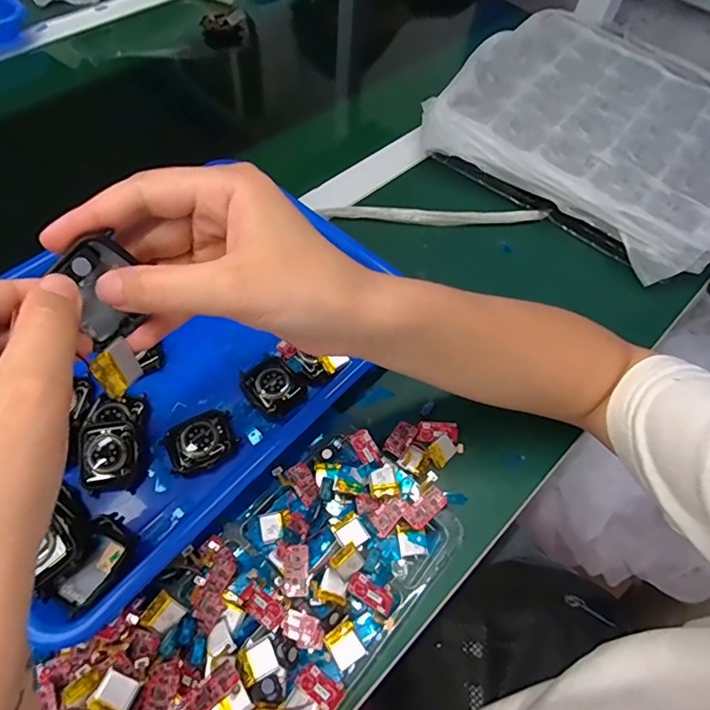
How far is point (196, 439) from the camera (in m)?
0.323
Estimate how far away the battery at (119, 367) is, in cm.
20.0
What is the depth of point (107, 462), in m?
0.309
